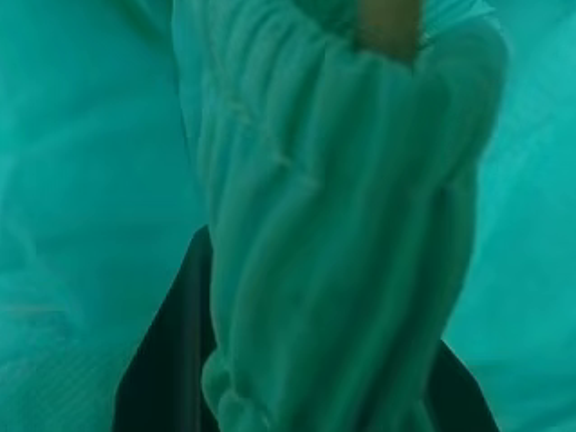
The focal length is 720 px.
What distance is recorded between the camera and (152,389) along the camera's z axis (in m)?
0.06

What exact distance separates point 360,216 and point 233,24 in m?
0.02

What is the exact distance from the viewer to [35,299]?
9.8cm

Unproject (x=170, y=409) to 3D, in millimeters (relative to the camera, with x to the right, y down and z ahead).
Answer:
(-10, 16, 61)

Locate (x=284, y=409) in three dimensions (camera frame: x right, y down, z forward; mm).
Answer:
(0, 16, 59)

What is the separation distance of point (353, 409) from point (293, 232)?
0.052 feet

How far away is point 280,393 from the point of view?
0.194ft

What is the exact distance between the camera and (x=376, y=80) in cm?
5.2

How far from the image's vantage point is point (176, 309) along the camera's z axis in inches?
2.68

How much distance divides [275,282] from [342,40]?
2.0 cm

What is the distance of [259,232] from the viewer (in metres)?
0.06

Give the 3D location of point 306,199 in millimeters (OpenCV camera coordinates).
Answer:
(1, -1, 56)

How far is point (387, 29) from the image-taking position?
0.06 meters

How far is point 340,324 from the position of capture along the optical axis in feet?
0.19

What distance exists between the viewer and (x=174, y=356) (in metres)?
0.07
